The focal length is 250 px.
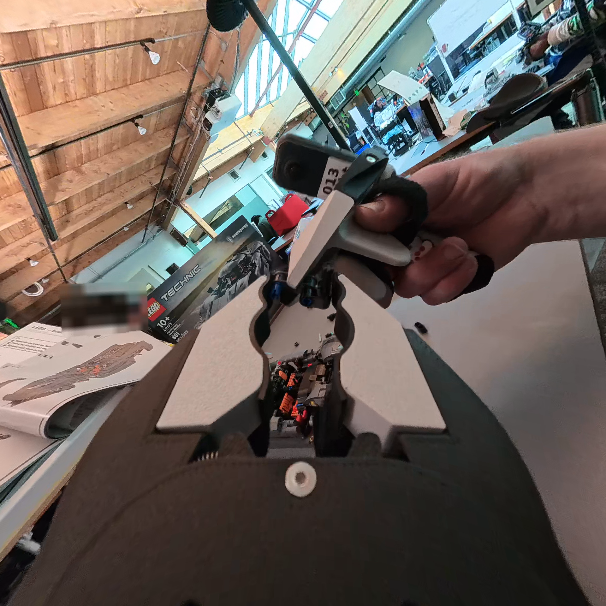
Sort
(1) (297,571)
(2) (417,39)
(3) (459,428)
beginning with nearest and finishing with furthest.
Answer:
(1) (297,571), (3) (459,428), (2) (417,39)

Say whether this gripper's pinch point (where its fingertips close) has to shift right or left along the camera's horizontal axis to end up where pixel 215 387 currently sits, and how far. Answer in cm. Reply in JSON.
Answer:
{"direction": "left", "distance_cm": 2.5}

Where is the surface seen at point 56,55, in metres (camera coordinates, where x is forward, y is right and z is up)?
(2.506, -2.425, 2.443)

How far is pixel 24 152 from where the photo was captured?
2.552m

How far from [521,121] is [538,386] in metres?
0.608

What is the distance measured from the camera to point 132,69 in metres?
3.313

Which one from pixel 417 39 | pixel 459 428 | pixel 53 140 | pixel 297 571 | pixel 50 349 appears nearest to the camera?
pixel 297 571

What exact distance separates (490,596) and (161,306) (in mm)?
643

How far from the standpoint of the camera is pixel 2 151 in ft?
8.507

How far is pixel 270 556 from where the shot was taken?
4.0 centimetres

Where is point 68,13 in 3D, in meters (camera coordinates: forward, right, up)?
(2.061, -1.900, 2.345)

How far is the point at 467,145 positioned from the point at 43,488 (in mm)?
1575

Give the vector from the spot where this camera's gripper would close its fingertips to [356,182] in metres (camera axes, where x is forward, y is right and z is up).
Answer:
(0.001, 0.032, 0.057)

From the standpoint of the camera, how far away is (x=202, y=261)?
25.35 inches

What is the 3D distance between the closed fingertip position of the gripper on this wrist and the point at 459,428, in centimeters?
10.8

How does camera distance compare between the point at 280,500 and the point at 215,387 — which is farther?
the point at 215,387

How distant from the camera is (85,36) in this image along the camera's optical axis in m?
2.579

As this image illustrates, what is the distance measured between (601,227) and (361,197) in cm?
16.9

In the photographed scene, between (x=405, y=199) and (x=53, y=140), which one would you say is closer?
(x=405, y=199)

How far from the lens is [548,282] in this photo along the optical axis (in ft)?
0.789

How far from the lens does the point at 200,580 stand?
1.50 inches

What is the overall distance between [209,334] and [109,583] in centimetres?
6.1

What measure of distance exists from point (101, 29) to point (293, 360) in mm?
4231

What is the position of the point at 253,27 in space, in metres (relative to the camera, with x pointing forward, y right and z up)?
(3.580, -0.695, 3.882)

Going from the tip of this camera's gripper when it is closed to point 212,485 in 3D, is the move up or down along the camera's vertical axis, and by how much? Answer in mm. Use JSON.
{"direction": "down", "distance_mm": 50}

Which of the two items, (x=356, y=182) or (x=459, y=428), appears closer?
(x=459, y=428)

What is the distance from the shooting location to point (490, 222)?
0.184 metres
